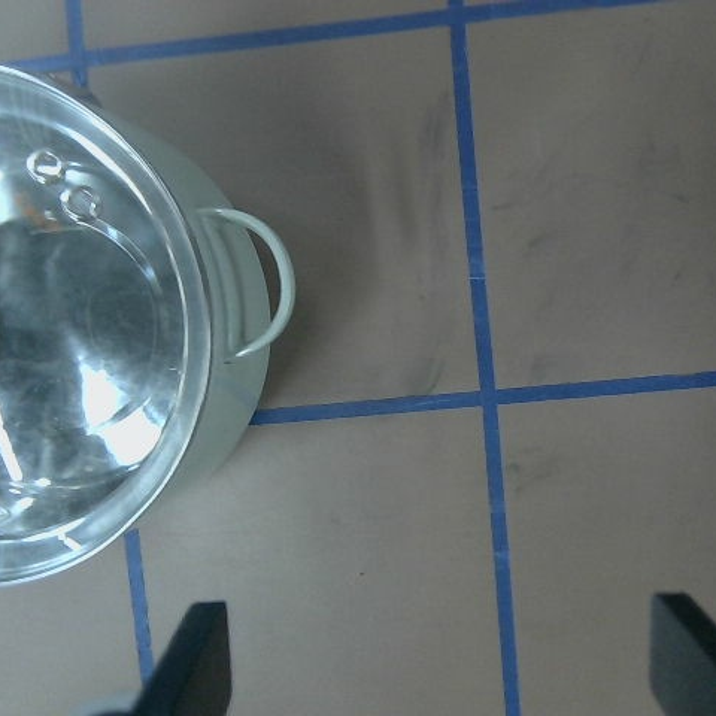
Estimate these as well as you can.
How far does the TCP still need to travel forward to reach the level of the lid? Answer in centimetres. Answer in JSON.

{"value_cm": 19.4}

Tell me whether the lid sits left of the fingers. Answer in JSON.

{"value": true}

